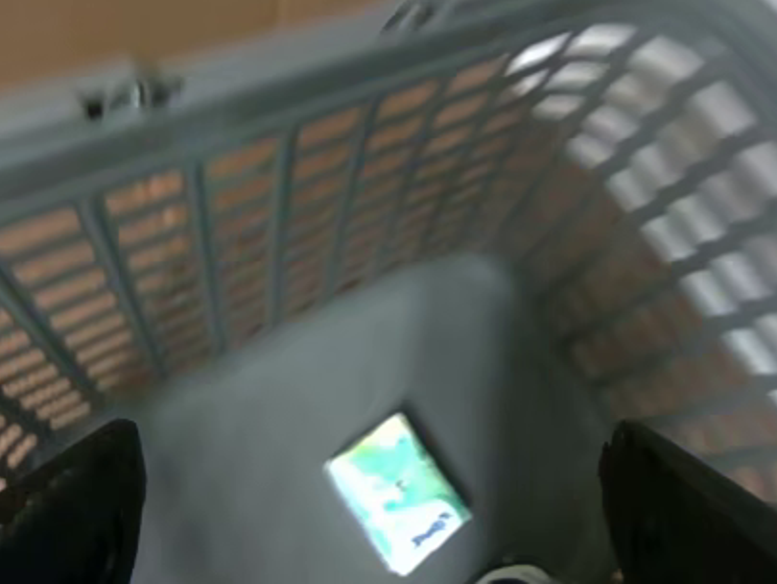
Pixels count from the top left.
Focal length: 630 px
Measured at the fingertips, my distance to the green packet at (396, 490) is 31.1cm.
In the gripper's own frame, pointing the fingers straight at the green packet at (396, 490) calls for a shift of 1.7cm right and 23.4cm down.
